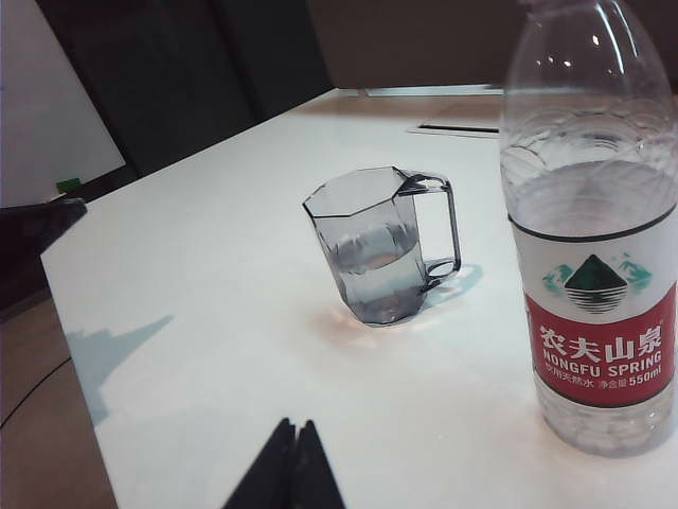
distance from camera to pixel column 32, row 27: 7 ft
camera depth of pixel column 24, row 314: 7 ft
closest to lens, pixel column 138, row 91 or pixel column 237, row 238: Pixel column 237, row 238
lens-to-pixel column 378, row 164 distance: 2 ft
